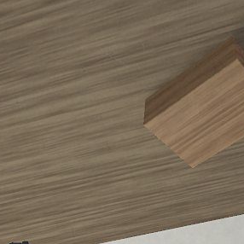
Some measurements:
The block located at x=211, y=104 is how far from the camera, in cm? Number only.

17.1

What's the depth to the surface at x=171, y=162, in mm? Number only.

223

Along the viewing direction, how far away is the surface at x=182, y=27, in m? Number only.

0.173

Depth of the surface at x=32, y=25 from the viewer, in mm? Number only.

180

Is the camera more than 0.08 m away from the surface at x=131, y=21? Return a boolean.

True

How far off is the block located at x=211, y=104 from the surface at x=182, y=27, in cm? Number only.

3.6

